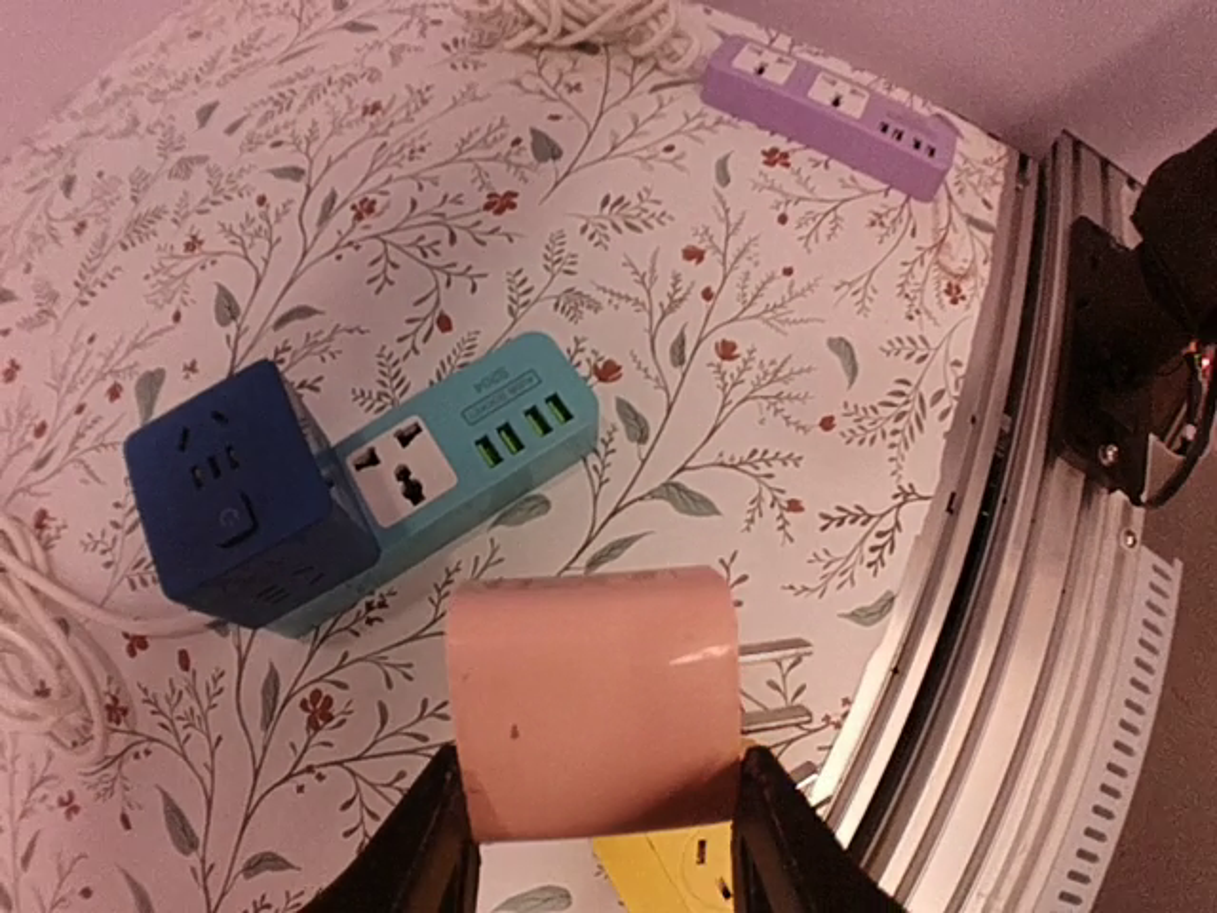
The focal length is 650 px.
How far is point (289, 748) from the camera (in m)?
0.217
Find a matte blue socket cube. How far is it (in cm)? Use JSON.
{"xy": [255, 527], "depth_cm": 16.1}
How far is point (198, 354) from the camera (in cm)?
28.1
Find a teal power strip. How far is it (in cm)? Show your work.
Pixel: (501, 427)
Opposite edges: (376, 421), (452, 542)
Size in the image = √((452 - 376)² + (542 - 421)²) = 143 px
True size ≈ 5.5 cm
Distance = focal length · true size / size in the image = 650 · 5.5 / 143 = 25.0 cm
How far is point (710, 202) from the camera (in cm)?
32.9
